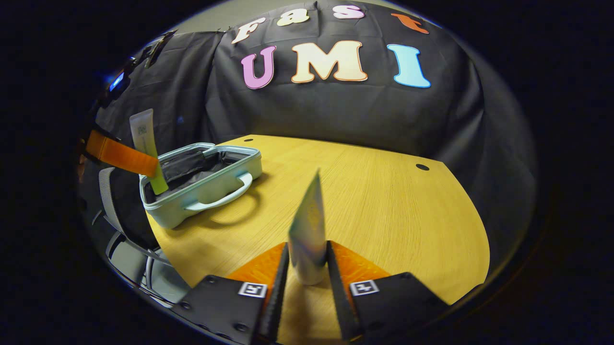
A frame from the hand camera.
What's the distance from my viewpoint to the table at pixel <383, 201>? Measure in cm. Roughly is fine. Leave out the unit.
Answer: 31
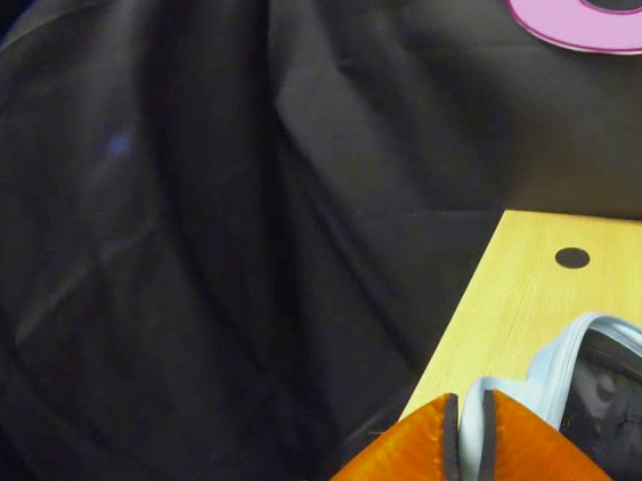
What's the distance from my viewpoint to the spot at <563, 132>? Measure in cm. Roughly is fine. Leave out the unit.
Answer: 43
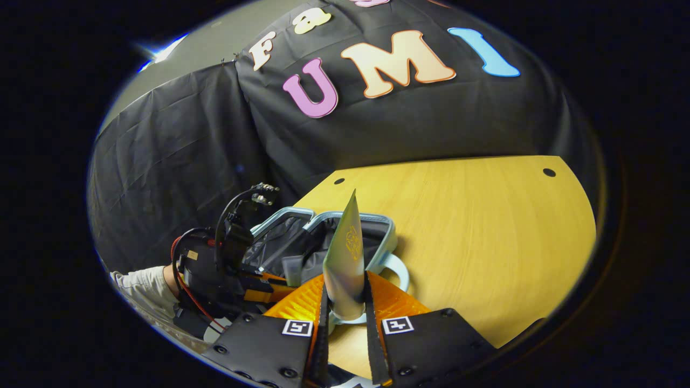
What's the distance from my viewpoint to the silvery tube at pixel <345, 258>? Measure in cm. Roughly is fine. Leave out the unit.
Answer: 9
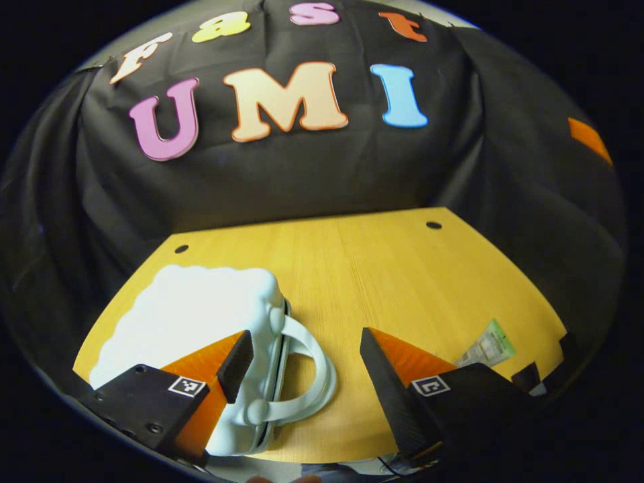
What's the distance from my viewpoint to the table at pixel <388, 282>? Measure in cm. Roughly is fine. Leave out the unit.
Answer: 45
